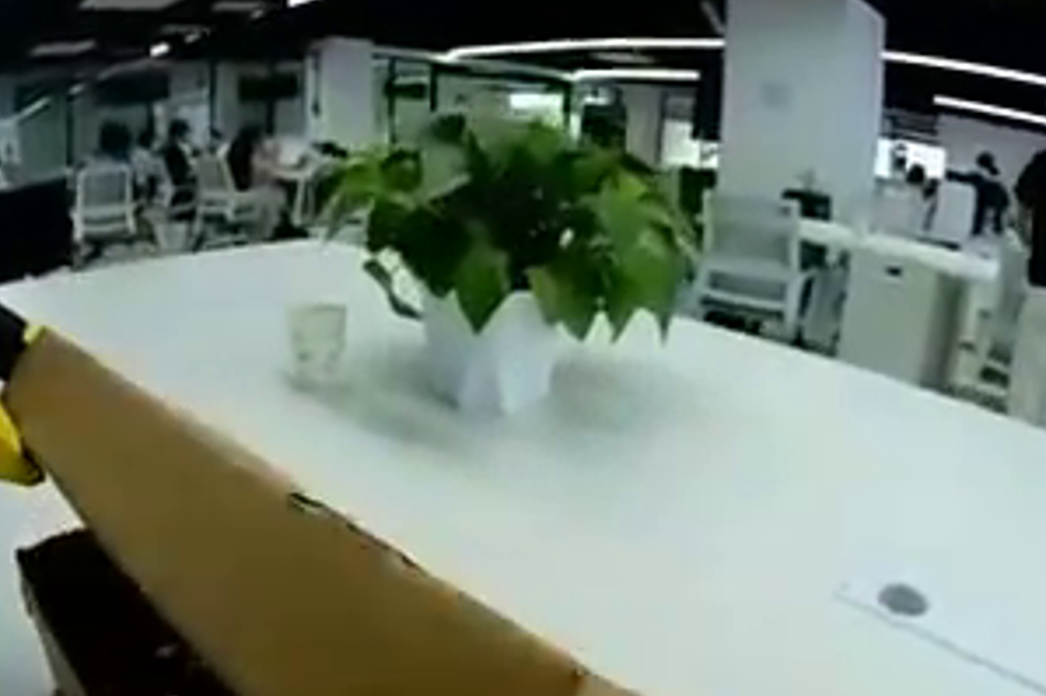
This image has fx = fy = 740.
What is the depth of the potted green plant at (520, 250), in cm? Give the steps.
Real size ~ 22.4 cm
Opposite edges: (448, 117), (564, 329)
Size in the image = sqrt((564 - 448)**2 + (329 - 117)**2) = 242 px
Distance from the camera = focal length * real size / size in the image = 740 * 22.4 / 242 = 68.5 cm
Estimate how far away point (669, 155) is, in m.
5.394
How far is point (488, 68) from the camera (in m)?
5.712
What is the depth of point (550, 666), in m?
0.107
